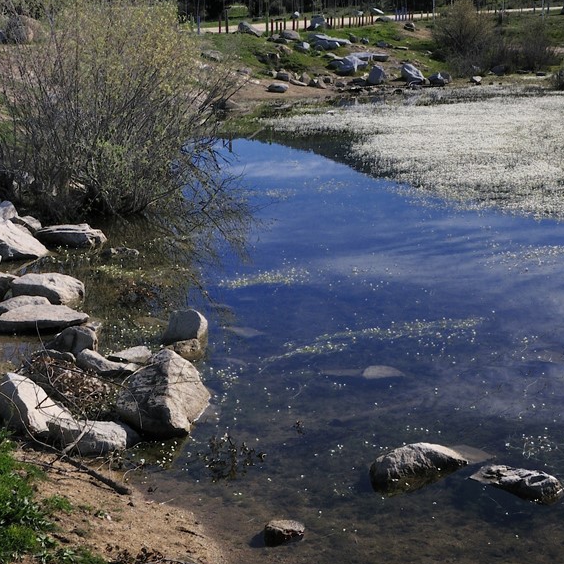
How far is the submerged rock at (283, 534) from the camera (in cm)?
733.2
